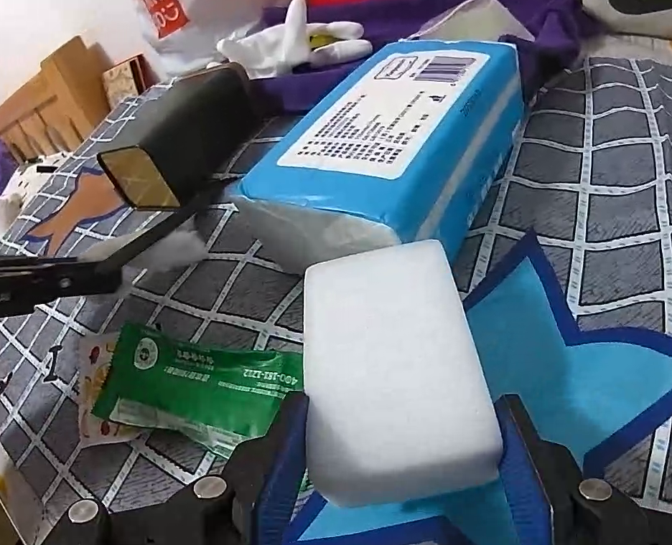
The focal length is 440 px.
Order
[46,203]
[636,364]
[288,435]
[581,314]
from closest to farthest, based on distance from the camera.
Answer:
[288,435] < [636,364] < [581,314] < [46,203]

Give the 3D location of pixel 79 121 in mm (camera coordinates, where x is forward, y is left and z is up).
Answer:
(960, 677, 388)

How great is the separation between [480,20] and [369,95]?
183 mm

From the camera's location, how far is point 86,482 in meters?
0.18

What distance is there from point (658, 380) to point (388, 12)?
1.512 feet

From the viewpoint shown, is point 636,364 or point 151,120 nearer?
point 636,364

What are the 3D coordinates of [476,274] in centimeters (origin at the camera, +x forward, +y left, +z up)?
(18.7, -6.1, -0.1)

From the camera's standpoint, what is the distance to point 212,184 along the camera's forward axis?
1.053 feet

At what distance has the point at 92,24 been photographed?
0.83 meters

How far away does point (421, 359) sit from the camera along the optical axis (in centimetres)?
11.0

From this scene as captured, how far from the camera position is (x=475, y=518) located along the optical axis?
11.5 centimetres

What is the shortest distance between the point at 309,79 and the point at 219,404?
24.6 centimetres

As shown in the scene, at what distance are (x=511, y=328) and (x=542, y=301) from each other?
0.061ft

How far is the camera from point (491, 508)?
0.12 meters

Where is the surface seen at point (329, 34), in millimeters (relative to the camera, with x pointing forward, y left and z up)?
(390, 14, 232)

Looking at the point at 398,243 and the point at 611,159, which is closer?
the point at 398,243

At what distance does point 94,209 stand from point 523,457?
42.4 cm

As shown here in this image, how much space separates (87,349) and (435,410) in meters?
0.21

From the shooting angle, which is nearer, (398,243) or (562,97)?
(398,243)

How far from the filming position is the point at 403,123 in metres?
0.18

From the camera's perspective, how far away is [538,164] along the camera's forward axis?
219 mm

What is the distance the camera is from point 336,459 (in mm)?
102

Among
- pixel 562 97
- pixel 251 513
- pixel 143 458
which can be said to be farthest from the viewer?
pixel 562 97
